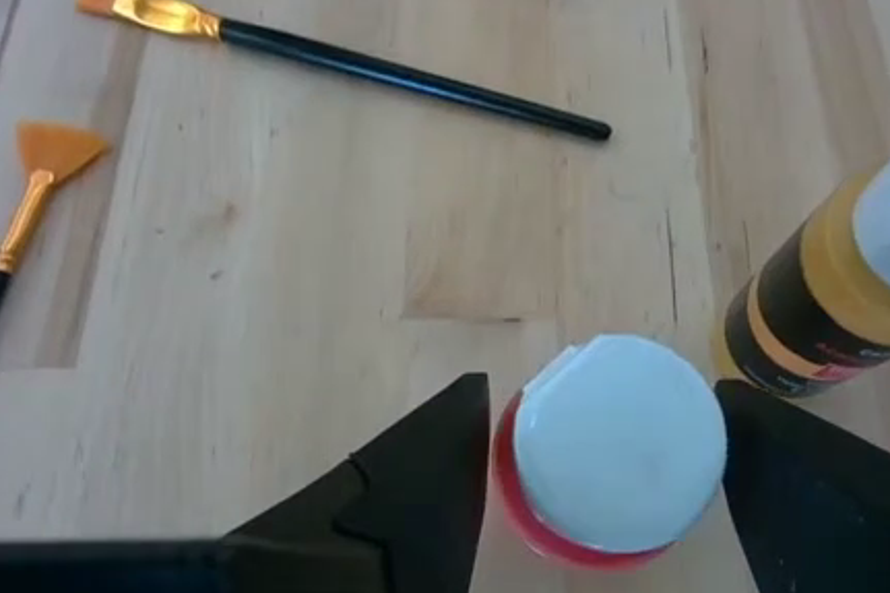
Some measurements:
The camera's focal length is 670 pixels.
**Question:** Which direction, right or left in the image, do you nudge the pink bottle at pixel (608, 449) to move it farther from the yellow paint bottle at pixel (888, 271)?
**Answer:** left

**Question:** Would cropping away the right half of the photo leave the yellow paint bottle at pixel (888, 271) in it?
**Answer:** no

